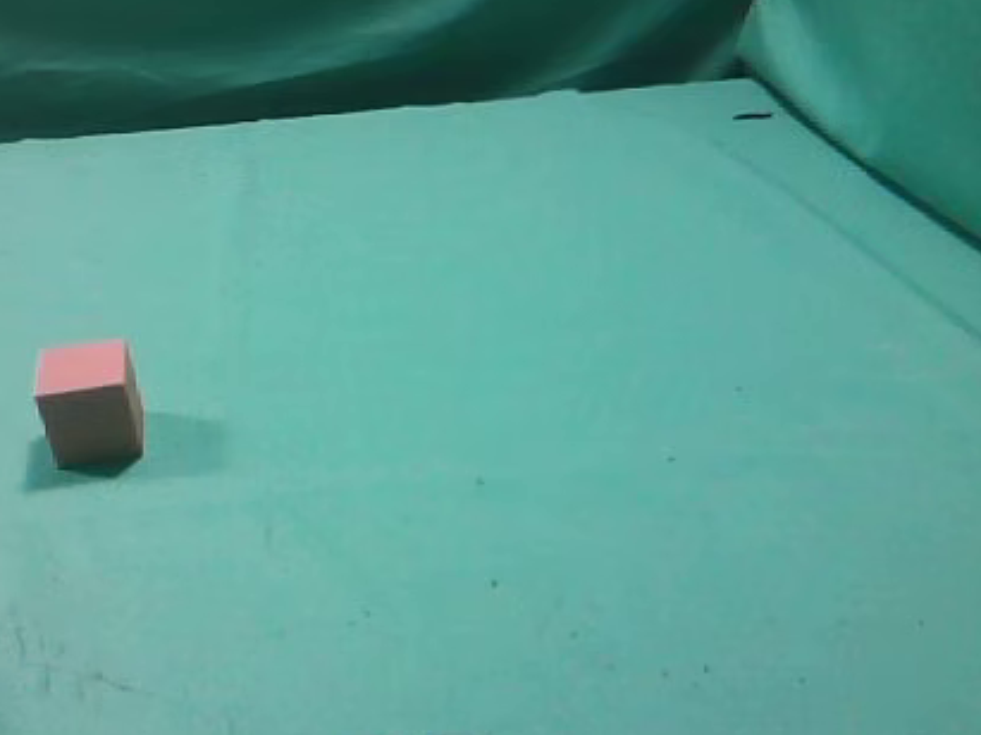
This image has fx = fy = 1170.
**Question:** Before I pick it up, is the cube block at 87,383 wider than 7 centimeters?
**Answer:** Nope

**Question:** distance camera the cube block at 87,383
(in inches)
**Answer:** 16.0

